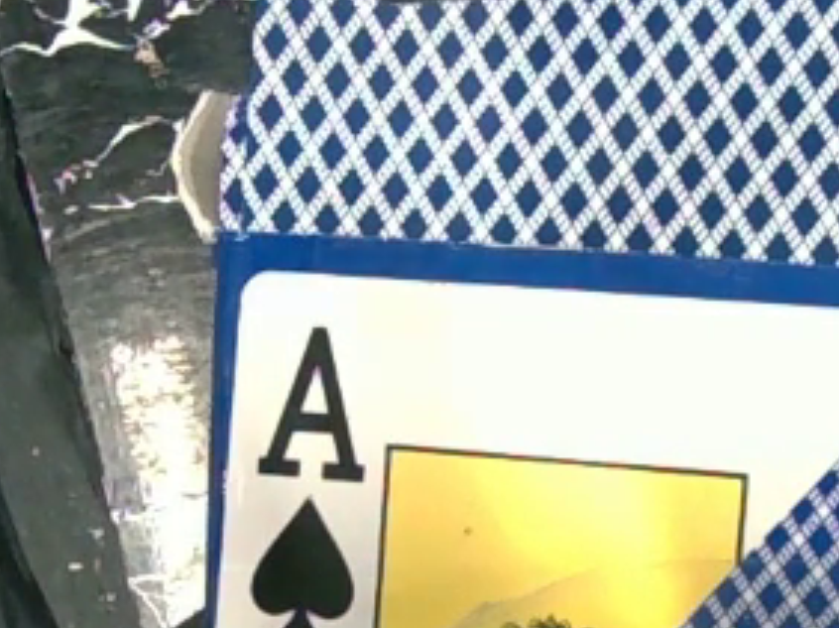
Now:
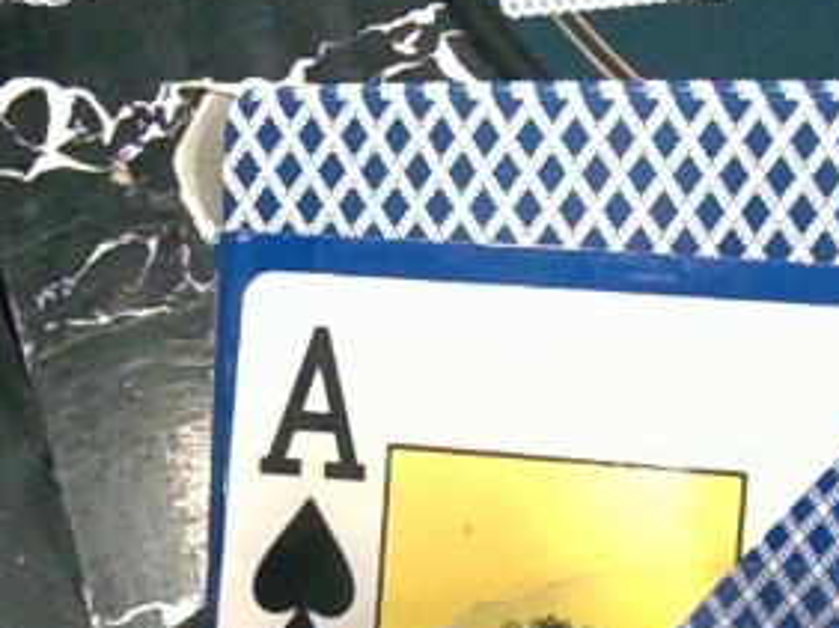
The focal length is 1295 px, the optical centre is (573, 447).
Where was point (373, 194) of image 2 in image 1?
moved
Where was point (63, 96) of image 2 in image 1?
out of view
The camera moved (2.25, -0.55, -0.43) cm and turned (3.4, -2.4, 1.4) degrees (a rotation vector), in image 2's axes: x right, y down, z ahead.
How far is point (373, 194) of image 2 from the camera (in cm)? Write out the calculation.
Match in image 1: it moved, so can't triangulate
Depth ≈ 11.3 cm
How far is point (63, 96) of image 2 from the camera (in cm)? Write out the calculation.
Match in image 1: out of view, so can't triangulate
Depth ≈ 33.9 cm
